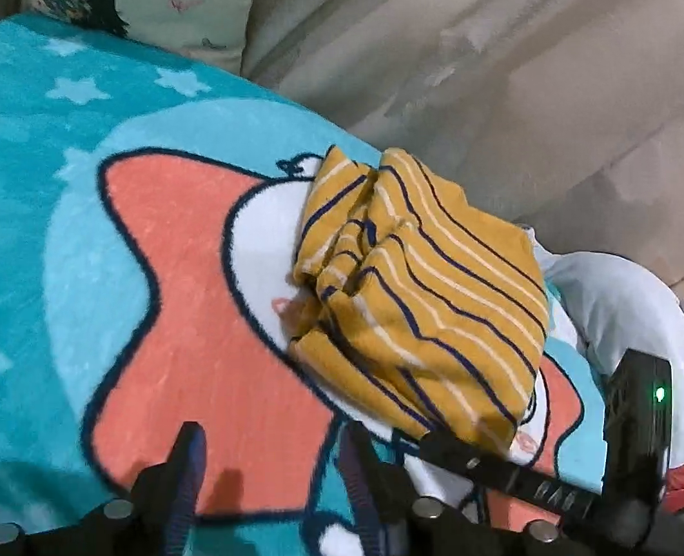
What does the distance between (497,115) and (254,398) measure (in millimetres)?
410

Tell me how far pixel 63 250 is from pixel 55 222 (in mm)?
25

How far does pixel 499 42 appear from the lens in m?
0.355

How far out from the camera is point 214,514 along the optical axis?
17.3 centimetres

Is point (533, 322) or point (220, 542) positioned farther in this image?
point (533, 322)

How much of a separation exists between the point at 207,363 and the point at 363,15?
15.27 inches

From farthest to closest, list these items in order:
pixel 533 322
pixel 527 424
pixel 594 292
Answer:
pixel 594 292
pixel 527 424
pixel 533 322

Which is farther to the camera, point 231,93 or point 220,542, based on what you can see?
point 231,93

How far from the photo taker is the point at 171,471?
0.263 ft

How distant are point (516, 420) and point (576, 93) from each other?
0.360m

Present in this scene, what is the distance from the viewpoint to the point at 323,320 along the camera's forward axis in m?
0.238

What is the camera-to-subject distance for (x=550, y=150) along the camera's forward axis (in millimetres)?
426

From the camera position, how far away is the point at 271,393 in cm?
23.0

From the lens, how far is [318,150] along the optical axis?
397 millimetres

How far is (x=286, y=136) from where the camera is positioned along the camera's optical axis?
1.255 ft

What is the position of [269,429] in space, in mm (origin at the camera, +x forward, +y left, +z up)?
(217, 41, -88)

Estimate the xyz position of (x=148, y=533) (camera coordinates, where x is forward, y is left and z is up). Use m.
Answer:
(0.059, 0.036, -0.049)

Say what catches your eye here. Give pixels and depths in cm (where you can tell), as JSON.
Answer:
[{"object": "pale soft toy", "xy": [630, 307]}, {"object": "beige curtain", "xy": [501, 56], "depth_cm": 36.5}, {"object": "striped yellow garment", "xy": [424, 307], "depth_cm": 24.6}]
